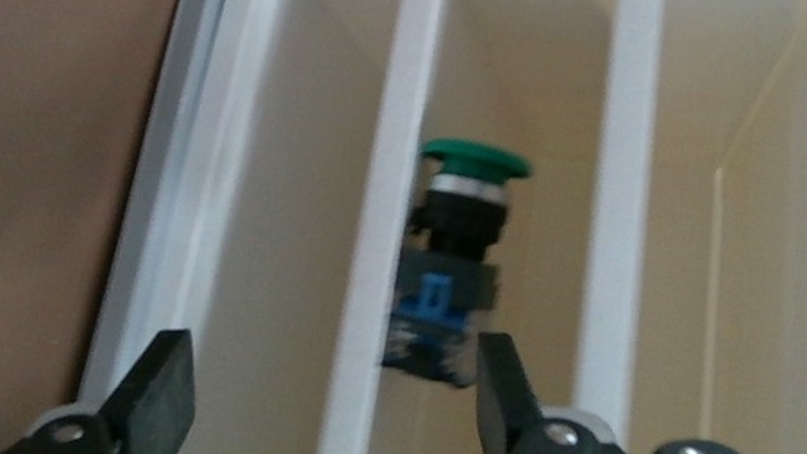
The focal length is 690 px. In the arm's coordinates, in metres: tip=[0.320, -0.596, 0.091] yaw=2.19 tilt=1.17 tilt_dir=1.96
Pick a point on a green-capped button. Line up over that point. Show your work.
Green-capped button: at (470, 224)
Going straight down, the gripper lands at: (35, 303)
Error right in the image ≈ 0.081 m
Error up in the image ≈ 0.007 m
Image right, in the arm's axes = (cos(yaw), sin(yaw)) = (cos(2.19), sin(2.19)) = (-0.580, 0.814)
Image up, in the arm's axes = (-sin(yaw), cos(yaw)) = (-0.814, -0.580)
Move = error right × image right + error up × image up = 0.081 × (-0.580, 0.814) + 0.007 × (-0.814, -0.580) = (-0.053, 0.062) m
Goal = tip + move = (0.320, -0.596) + (-0.053, 0.062) = (0.267, -0.534) m
Length of the move = √((-0.053)² + 0.062²) = 0.082 m
Lined up before the move (within 0.02 m)? 0.082 ≥ 0.02, so no
